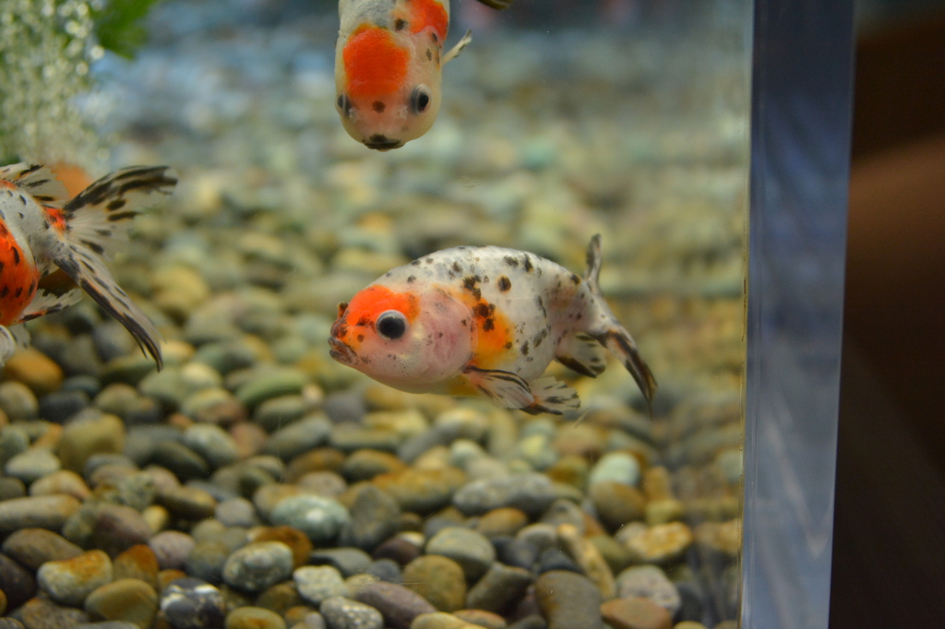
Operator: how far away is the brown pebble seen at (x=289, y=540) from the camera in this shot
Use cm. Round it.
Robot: 23 cm
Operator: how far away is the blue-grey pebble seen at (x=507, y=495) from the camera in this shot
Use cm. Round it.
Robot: 26 cm
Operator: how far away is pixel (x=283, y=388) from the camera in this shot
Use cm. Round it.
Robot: 30 cm
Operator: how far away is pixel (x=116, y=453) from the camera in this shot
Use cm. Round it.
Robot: 26 cm
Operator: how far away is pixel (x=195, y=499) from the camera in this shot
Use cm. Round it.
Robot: 24 cm
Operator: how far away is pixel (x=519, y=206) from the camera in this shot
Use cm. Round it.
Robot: 36 cm
